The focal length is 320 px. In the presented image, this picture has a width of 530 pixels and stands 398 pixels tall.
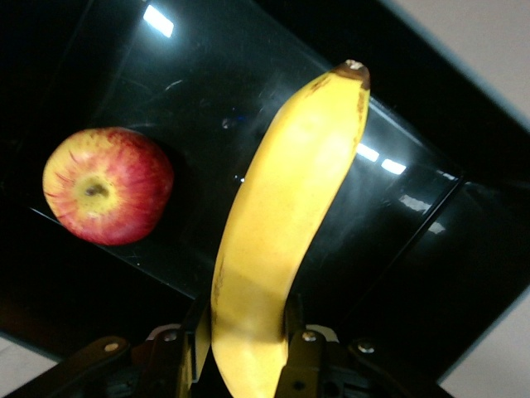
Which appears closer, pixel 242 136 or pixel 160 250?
pixel 242 136

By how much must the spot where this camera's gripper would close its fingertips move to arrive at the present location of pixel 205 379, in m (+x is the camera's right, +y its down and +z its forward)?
(-0.034, 0.066, 0.066)

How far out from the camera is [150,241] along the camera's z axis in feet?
0.855

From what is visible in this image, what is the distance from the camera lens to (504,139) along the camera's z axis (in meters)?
0.175

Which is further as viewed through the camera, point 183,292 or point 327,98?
point 183,292

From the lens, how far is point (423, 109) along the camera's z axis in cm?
20.5

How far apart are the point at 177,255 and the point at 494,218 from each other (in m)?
0.236

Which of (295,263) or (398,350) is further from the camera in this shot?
(398,350)

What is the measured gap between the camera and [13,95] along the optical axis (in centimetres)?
20.9

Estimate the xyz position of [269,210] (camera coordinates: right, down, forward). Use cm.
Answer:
(0.0, 0.3, 13.0)

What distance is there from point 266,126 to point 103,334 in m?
0.176

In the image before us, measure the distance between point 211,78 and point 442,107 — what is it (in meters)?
0.152

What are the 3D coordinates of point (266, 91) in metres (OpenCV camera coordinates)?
(-0.001, -0.081, 0.233)

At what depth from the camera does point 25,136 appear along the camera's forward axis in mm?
234

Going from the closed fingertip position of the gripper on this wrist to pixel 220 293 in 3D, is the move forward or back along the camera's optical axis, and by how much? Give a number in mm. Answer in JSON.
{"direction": "back", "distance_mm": 22}

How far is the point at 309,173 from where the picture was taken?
4.92 inches

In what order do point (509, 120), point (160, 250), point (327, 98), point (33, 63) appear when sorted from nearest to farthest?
point (327, 98)
point (509, 120)
point (33, 63)
point (160, 250)

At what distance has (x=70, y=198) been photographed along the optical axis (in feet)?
0.596

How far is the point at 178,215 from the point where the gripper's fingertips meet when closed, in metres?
0.121

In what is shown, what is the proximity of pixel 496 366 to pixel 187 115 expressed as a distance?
1.220ft

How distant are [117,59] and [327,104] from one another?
0.176 meters

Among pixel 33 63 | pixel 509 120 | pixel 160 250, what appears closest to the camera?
pixel 509 120

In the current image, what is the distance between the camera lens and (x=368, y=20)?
151 millimetres

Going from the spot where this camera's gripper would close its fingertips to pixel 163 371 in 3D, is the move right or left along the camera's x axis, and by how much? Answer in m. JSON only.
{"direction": "left", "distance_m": 0.020}

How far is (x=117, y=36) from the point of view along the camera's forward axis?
0.220m

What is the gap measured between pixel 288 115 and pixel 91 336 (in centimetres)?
17.4

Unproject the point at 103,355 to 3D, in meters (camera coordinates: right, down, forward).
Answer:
(-0.054, 0.050, 0.105)
